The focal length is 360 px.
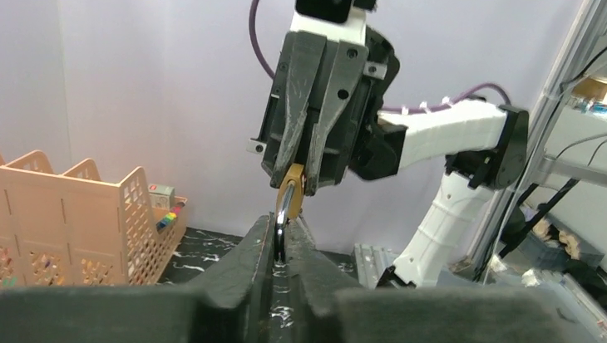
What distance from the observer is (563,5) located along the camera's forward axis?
711 millimetres

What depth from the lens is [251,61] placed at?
76.4 centimetres

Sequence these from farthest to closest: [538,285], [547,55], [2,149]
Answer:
1. [538,285]
2. [547,55]
3. [2,149]

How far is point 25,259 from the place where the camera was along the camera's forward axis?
518 millimetres

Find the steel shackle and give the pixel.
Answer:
(279, 231)

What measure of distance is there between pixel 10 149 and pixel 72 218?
335 mm

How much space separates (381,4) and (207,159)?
497mm

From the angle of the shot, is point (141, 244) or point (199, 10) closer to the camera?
point (141, 244)

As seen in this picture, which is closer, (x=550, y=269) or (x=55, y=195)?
(x=55, y=195)

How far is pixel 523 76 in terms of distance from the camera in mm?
761

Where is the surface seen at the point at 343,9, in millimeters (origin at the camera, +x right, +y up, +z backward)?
(29, 117, -265)

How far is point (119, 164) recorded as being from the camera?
2.822 ft

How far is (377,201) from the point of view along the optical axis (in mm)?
883

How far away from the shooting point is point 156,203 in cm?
75.5

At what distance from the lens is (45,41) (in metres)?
0.721

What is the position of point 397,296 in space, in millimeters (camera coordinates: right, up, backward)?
(9, -12, -34)

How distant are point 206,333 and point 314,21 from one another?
0.267 m

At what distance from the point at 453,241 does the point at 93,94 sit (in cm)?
80.3
